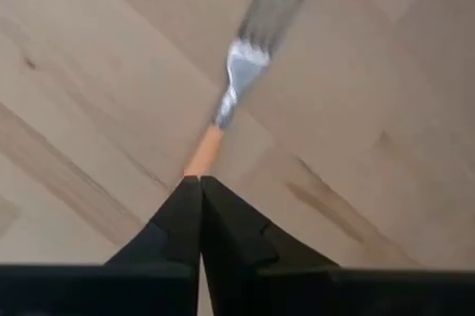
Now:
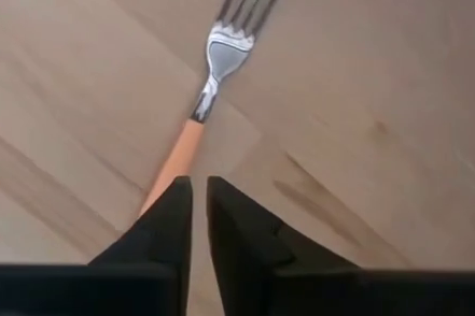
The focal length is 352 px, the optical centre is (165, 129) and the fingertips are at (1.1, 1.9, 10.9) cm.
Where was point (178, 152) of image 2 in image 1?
[201, 154]
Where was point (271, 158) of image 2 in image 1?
[284, 162]
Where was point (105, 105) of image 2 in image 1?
[136, 113]
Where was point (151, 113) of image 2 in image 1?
[177, 120]
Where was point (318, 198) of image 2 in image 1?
[327, 200]
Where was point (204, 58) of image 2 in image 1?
[224, 71]
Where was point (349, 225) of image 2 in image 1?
[356, 226]
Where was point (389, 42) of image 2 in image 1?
[394, 59]
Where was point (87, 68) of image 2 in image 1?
[122, 80]
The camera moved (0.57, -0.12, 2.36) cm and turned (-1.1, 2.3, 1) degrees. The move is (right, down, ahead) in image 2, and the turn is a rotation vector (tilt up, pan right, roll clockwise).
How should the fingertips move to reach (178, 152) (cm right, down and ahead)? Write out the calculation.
In image 1: (201, 154)
Lens distortion: small
With the camera's turn undone = (201, 154) rotated by (1.1, -2.3, -1) degrees = (187, 147)
Shift in x = 187 - 178 = 9 px, too small to triangulate
Depth by eye ≈ 19.1 cm
Right of the camera = (x - centre x) · depth / focal length = (178 - 165) · 19.1 / 352 = 0.7 cm
Down from the camera = (y - centre y) · depth / focal length = (152 - 129) · 19.1 / 352 = 1.2 cm
From the fingertips = (right, down, depth) - fingertips = (0.7, 1.2, 19.1) - (1.1, 1.9, 10.9) = (-0.4, -0.7, 8.2) cm
Would closing now pinch that exact spot? no
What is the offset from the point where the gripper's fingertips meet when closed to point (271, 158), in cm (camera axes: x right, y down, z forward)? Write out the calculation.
In image 1: (284, 162)
Lens distortion: small
With the camera's turn undone = (284, 162) rotated by (1.1, -2.3, -1) degrees = (269, 153)
Shift in y = 153 - 158 = -5 px, too small to triangulate
Depth by eye ≈ 19.3 cm
Right of the camera = (x - centre x) · depth / focal length = (271 - 165) · 19.3 / 352 = 5.8 cm
Down from the camera = (y - centre y) · depth / focal length = (158 - 129) · 19.3 / 352 = 1.6 cm
From the fingertips = (right, down, depth) - fingertips = (5.8, 1.6, 19.3) - (1.1, 1.9, 10.9) = (4.7, -0.3, 8.4) cm
Would closing now pinch that exact spot? no
